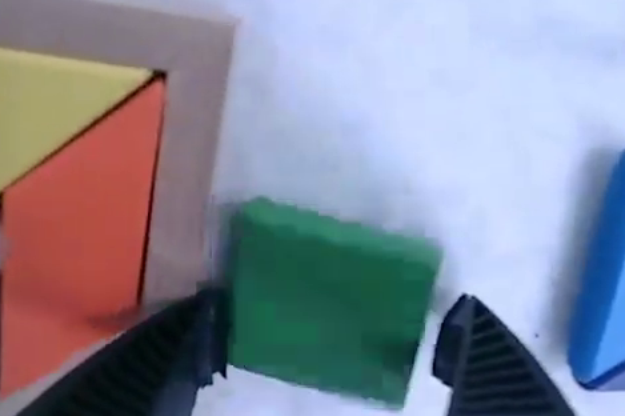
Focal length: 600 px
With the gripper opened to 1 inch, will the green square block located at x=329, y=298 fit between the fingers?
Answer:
no
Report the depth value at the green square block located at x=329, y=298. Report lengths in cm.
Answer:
approximately 12 centimetres
